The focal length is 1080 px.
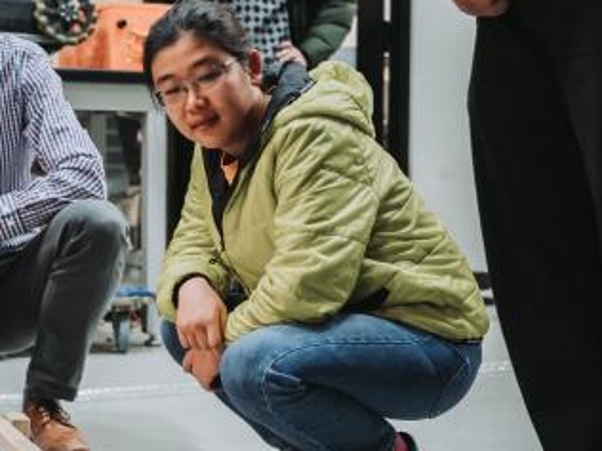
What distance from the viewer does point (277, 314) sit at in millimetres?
1311

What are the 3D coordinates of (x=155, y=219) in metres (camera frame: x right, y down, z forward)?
(-0.43, -0.02, 3.15)

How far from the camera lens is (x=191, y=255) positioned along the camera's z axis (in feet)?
5.02

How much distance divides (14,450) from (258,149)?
0.58 m

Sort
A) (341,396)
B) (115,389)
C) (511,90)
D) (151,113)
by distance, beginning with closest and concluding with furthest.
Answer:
(511,90)
(341,396)
(115,389)
(151,113)

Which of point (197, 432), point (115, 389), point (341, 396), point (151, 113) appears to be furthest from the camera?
point (151, 113)

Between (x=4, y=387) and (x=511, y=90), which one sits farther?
(x=4, y=387)

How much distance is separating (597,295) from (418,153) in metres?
2.48

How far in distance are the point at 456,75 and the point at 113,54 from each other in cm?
111

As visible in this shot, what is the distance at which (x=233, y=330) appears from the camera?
137cm

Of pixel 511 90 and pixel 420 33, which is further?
pixel 420 33

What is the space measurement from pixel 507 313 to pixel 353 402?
30cm

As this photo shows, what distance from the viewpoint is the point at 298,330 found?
1.32 meters

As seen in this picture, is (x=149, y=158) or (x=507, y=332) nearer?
(x=507, y=332)

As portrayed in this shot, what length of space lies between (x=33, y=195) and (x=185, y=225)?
310 mm

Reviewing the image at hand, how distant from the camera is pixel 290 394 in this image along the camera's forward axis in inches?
51.5

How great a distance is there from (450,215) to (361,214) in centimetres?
222

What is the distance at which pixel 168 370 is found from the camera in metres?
2.74

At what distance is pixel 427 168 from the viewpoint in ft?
11.7

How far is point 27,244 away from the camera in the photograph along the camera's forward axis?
71.6 inches

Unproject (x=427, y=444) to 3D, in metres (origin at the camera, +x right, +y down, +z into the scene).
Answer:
(0.22, 0.38, 1.95)

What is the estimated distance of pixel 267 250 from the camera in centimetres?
144

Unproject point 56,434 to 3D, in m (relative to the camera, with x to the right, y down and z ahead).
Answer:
(-0.40, 0.34, 1.74)
